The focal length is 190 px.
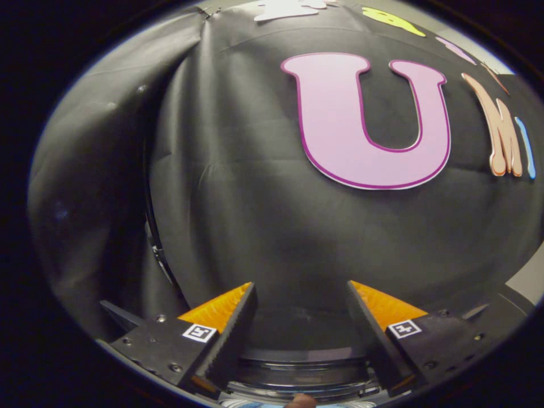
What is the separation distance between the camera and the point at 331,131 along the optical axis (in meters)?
0.258

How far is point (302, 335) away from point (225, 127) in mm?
562

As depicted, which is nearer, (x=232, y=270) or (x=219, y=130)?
(x=219, y=130)

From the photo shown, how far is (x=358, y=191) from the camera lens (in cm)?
26.9

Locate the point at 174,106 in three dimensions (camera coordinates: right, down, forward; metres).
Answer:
(-0.185, -0.198, 0.253)

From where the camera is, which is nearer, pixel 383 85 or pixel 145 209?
pixel 383 85

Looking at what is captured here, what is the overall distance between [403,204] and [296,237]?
196 mm

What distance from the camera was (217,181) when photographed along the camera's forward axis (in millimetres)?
313

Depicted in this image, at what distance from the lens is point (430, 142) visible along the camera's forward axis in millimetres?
207

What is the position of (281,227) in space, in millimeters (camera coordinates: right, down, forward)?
(16, 46, 313)

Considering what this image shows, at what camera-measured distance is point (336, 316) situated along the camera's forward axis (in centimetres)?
33.0

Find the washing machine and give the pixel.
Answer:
(300, 374)

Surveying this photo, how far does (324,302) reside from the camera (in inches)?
12.92

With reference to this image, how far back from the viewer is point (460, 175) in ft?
0.666

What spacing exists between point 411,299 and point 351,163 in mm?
372

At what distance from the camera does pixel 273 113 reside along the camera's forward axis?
27.9cm

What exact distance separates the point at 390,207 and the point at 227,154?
0.964ft

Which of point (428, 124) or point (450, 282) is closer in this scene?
point (428, 124)
